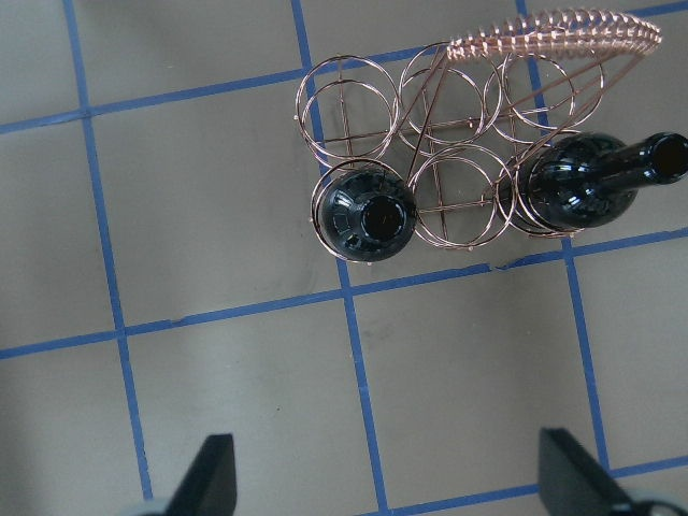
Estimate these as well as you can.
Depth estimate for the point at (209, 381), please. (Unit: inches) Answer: Roughly 21 in.
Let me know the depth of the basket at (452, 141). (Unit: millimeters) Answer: Roughly 532 mm.
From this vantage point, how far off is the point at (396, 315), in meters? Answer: Roughly 0.53 m.
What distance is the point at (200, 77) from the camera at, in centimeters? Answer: Roughly 53 cm.
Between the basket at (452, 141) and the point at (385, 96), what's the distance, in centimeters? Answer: Roughly 9 cm.
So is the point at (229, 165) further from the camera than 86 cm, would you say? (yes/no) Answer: No.
